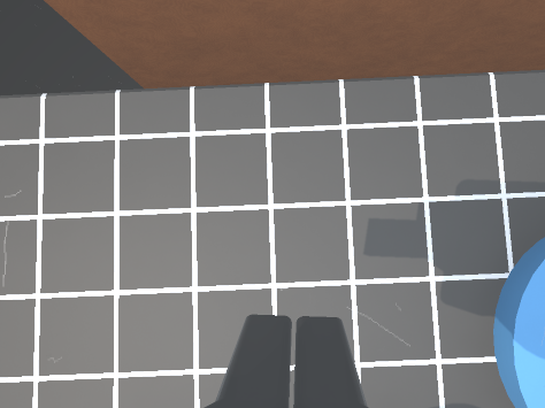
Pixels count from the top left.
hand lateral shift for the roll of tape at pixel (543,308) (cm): 10.4 right
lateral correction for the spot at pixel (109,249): left
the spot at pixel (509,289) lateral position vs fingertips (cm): 9.6 right
